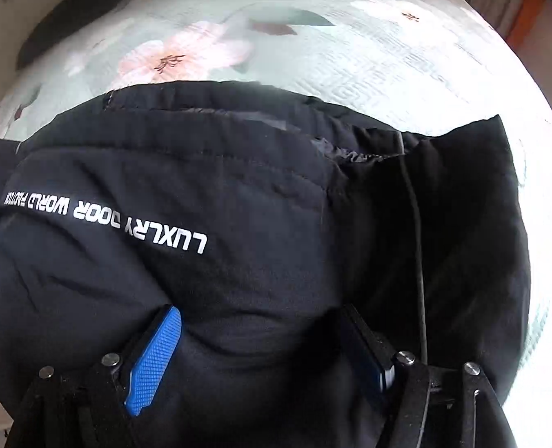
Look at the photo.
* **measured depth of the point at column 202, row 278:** 102 mm.
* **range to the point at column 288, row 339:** 103 mm.
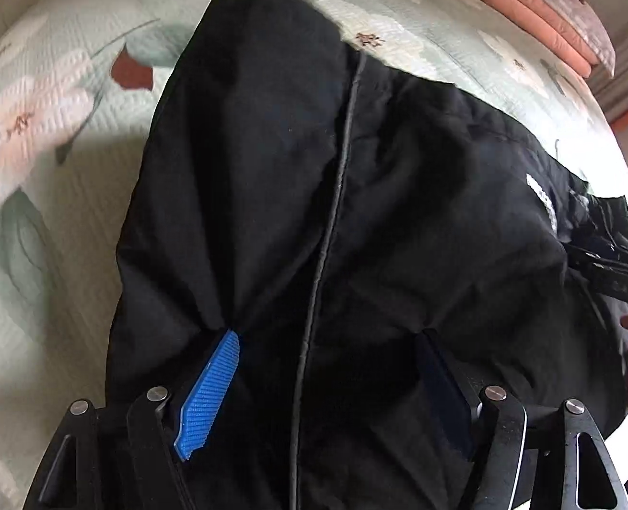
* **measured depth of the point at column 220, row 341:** 98 mm.
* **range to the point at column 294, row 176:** 124 mm.
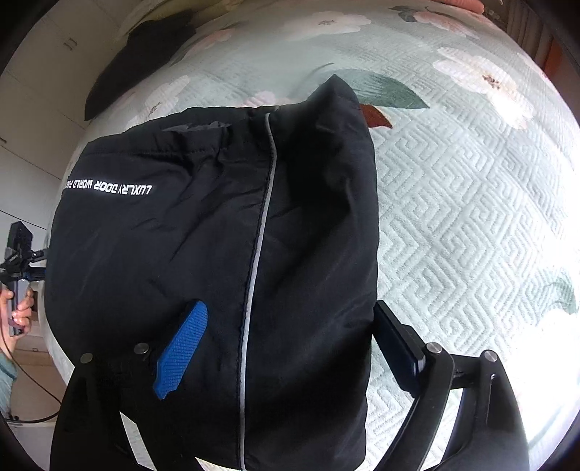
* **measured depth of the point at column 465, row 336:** 127 mm.
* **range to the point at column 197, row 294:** 132 mm.
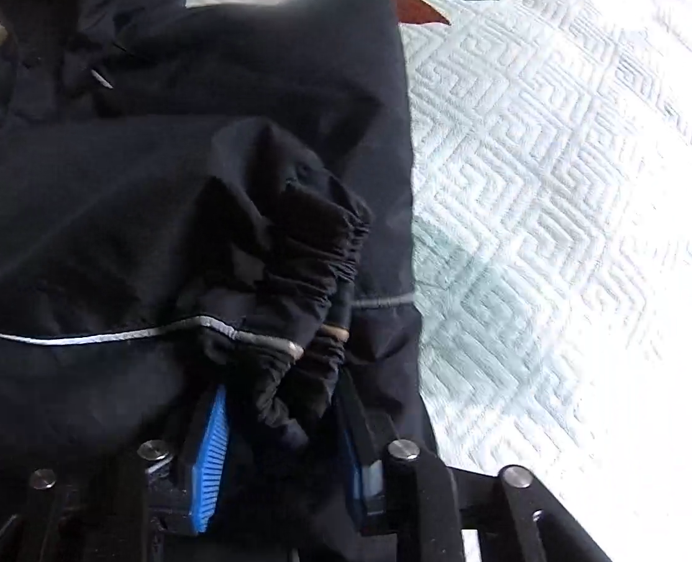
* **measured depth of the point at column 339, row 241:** 117 mm.
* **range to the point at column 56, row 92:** 169 mm.
